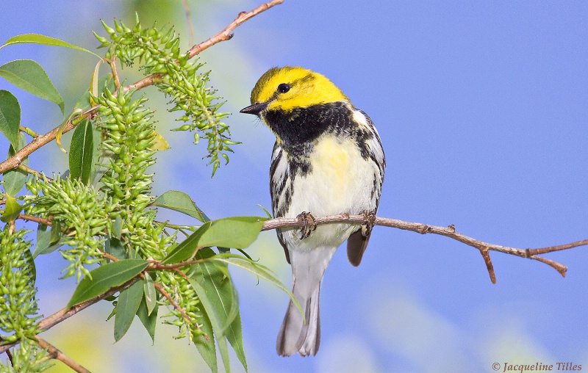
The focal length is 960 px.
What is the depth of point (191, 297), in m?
0.239
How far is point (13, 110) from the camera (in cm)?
25.4
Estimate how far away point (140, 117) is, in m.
0.237
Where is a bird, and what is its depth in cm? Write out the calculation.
Location: (315, 185)
Edges: (315, 73), (317, 350)
Size in the image = √((317 - 315)² + (350 - 73)²) = 277 px
True size ≈ 10.8 cm
Depth = focal length · true size / size in the image = 960 · 10.8 / 277 = 37.4 cm
